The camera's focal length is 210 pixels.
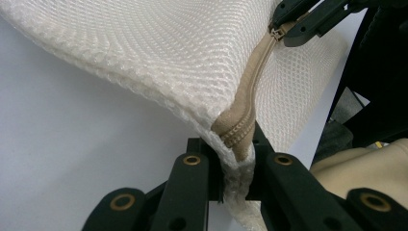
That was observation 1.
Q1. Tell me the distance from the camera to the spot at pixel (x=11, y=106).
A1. In this image, the depth of the spot at pixel (x=11, y=106) is roughly 9.4 centimeters.

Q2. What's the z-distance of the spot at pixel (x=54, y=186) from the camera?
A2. From the viewpoint of this photo, the spot at pixel (x=54, y=186) is 8.6 centimeters away.

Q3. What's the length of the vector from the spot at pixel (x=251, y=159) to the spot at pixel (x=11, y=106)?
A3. Measured in 3D, the distance from the spot at pixel (x=251, y=159) to the spot at pixel (x=11, y=106) is 10.9 centimeters.

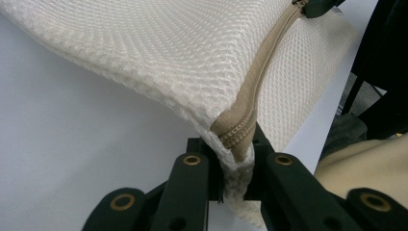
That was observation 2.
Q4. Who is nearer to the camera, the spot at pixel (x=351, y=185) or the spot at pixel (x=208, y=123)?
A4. Between the spot at pixel (x=351, y=185) and the spot at pixel (x=208, y=123), the lens is nearest to the spot at pixel (x=208, y=123).

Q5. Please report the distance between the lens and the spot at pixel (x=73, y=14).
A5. The camera is separated from the spot at pixel (x=73, y=14) by 10.1 centimeters.

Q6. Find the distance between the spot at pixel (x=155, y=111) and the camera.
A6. Relative to the camera, the spot at pixel (x=155, y=111) sits at a depth of 10.9 centimeters.

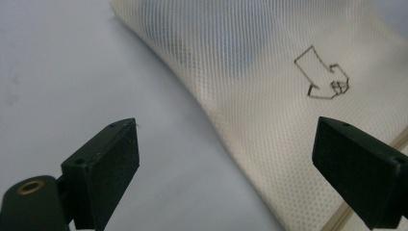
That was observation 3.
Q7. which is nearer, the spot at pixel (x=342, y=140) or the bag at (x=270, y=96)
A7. Measured from the camera, the closer of the spot at pixel (x=342, y=140) and the bag at (x=270, y=96) is the spot at pixel (x=342, y=140).

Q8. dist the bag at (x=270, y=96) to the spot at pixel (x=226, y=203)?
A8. The 3D distance between the bag at (x=270, y=96) and the spot at pixel (x=226, y=203) comes to 10.5 centimeters.

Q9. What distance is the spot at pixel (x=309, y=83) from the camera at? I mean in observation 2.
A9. Measured from the camera, the spot at pixel (x=309, y=83) is 15.4 centimeters away.

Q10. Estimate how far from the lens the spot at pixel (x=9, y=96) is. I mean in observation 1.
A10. Seen from the camera, the spot at pixel (x=9, y=96) lies at a depth of 9.6 centimeters.

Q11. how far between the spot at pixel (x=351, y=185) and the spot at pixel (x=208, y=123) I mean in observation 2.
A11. The 3D distance between the spot at pixel (x=351, y=185) and the spot at pixel (x=208, y=123) comes to 19.8 centimeters.

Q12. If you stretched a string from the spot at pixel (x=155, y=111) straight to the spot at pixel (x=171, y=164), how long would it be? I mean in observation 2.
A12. As the crow flies, the spot at pixel (x=155, y=111) to the spot at pixel (x=171, y=164) is 3.0 centimeters.

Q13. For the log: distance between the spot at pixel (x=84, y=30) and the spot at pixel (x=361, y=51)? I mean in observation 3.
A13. The vector from the spot at pixel (x=84, y=30) to the spot at pixel (x=361, y=51) has a length of 32.1 centimeters.

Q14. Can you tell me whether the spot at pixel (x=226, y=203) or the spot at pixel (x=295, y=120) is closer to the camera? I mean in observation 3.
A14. Comparing the spot at pixel (x=226, y=203) and the spot at pixel (x=295, y=120), the smaller distance from the camera belongs to the spot at pixel (x=226, y=203).

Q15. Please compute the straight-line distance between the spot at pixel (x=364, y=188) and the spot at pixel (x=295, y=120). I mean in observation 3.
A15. The distance of the spot at pixel (x=364, y=188) from the spot at pixel (x=295, y=120) is about 13.6 centimeters.

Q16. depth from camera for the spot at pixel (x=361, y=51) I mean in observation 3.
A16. The spot at pixel (x=361, y=51) has a depth from the camera of 24.8 centimeters.

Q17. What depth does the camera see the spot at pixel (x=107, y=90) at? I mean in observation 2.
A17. Seen from the camera, the spot at pixel (x=107, y=90) lies at a depth of 11.0 centimeters.

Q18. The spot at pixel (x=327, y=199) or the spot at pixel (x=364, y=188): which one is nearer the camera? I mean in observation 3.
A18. Measured from the camera, the closer of the spot at pixel (x=327, y=199) and the spot at pixel (x=364, y=188) is the spot at pixel (x=364, y=188).

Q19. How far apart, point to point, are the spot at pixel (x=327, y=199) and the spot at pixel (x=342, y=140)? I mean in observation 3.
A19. The spot at pixel (x=327, y=199) and the spot at pixel (x=342, y=140) are 12.1 centimeters apart.

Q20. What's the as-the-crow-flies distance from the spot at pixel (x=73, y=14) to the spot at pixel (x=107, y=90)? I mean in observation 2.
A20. The distance of the spot at pixel (x=73, y=14) from the spot at pixel (x=107, y=90) is about 3.9 centimeters.

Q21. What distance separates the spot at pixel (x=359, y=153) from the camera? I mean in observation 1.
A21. The distance from the camera to the spot at pixel (x=359, y=153) comes out to 24.2 centimeters.

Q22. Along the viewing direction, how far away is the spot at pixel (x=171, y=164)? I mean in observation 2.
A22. The estimated depth of the spot at pixel (x=171, y=164) from the camera is 11.2 centimeters.

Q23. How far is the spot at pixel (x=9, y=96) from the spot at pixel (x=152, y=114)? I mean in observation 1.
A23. The spot at pixel (x=152, y=114) lies at a distance from the spot at pixel (x=9, y=96) of about 6.5 centimeters.

